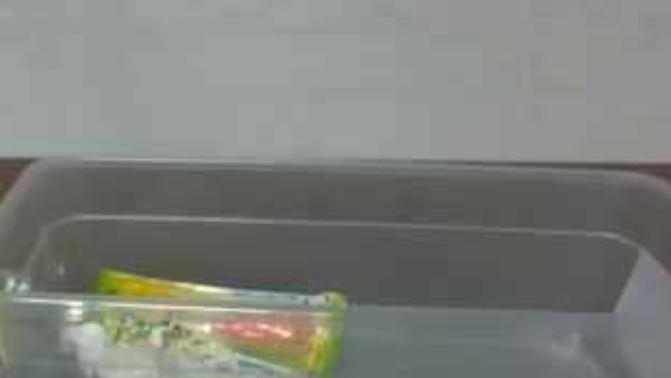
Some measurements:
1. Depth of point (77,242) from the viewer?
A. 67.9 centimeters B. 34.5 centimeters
B. 34.5 centimeters
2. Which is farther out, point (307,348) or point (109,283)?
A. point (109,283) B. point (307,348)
A. point (109,283)
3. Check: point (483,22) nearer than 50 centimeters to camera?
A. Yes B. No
B. No
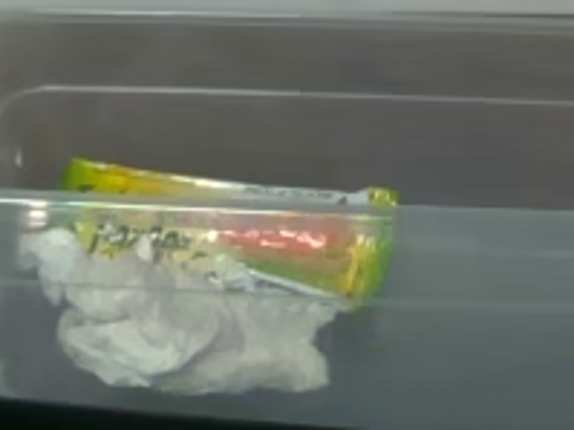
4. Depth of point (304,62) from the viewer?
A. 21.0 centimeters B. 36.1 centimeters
B. 36.1 centimeters
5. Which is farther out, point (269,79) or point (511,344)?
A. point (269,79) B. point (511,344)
A. point (269,79)
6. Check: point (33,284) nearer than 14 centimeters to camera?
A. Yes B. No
B. No
